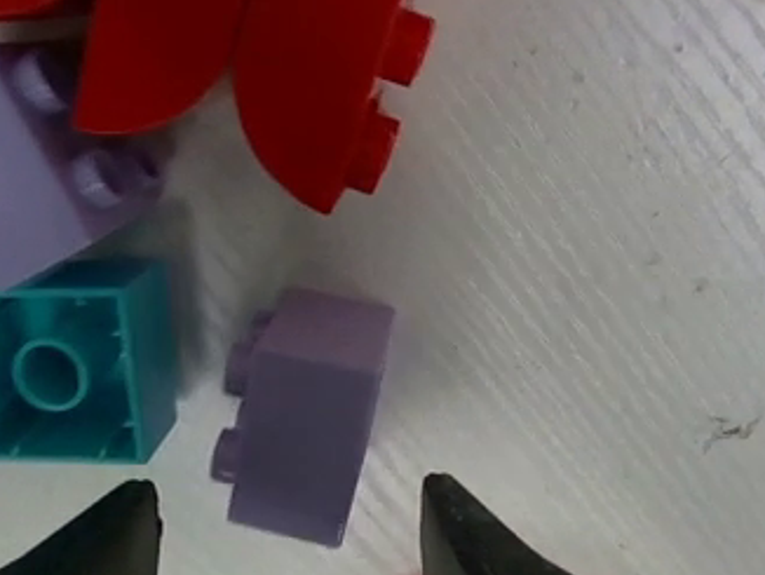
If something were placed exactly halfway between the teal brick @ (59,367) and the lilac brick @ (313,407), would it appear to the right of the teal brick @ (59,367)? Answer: yes
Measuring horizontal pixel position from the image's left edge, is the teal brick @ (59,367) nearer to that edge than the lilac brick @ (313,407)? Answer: yes
